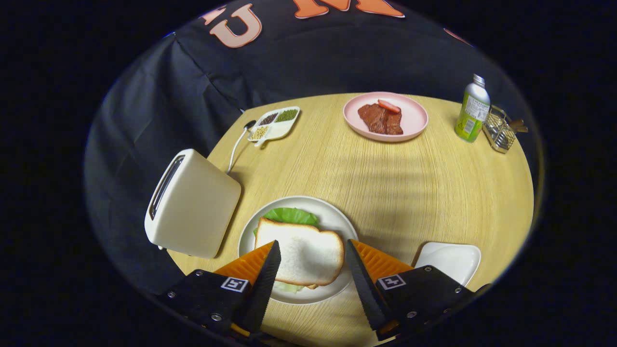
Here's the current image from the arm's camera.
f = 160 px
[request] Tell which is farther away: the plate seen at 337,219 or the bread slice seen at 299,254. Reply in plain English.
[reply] The plate.
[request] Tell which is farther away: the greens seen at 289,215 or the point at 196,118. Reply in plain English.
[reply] The point at 196,118.
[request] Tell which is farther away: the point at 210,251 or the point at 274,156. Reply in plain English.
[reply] The point at 274,156.
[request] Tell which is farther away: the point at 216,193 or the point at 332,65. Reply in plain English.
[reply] The point at 332,65.
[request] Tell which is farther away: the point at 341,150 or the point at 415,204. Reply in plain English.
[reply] The point at 341,150.
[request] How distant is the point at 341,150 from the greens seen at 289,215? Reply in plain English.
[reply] ~18.3 cm
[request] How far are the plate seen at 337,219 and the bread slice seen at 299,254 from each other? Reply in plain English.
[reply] roughly 8.0 cm
